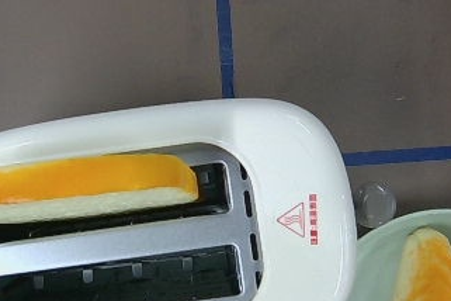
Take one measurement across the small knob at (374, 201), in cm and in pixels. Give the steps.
Real span ≈ 2.3 cm
Edge pixels: (372, 183), (377, 226)
Apparent span = sqrt((377 - 372)^2 + (226 - 183)^2) = 43 px
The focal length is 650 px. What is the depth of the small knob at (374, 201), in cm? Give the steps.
Distance = focal length * real span / apparent span = 650 * 2.3 / 43 = 34.8 cm
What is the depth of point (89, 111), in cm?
47.8
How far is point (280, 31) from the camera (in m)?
0.472
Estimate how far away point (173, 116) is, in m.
0.323
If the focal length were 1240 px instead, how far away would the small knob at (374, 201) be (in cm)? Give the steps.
Distance = focal length * real span / apparent span = 1240 * 2.3 / 43 = 66.3 cm
